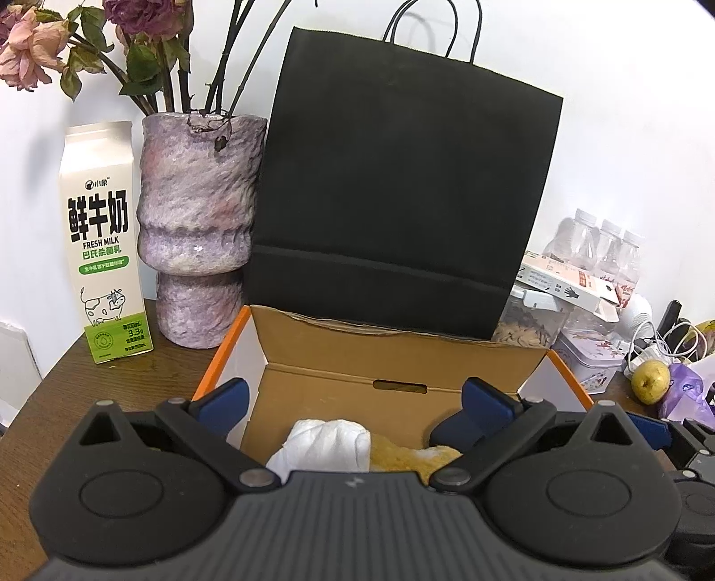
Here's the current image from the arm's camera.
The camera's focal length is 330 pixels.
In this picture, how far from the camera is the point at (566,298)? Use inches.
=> The depth is 12.2 in.
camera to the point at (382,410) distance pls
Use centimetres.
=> The depth is 30.8 cm.
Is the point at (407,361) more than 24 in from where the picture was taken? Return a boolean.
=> false
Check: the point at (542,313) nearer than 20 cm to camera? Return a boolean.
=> false
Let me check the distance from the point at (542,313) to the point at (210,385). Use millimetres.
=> It's about 346 mm.
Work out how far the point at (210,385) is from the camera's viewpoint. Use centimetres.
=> 20.1 cm.
